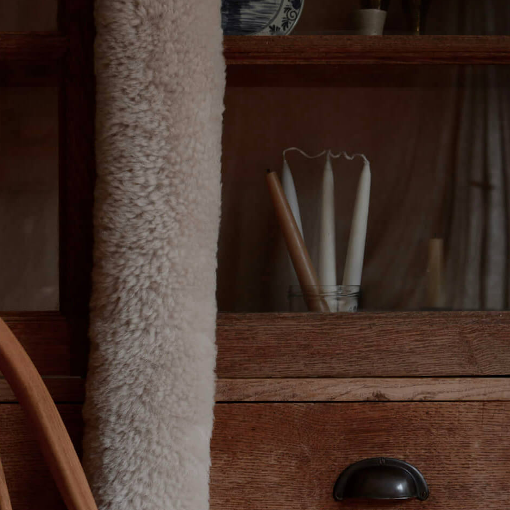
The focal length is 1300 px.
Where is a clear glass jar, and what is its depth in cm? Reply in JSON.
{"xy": [328, 296], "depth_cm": 132.5}
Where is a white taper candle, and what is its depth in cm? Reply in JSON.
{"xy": [358, 229], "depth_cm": 135.4}
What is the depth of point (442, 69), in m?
1.366
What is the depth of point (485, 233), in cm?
137.0
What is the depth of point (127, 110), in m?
1.232
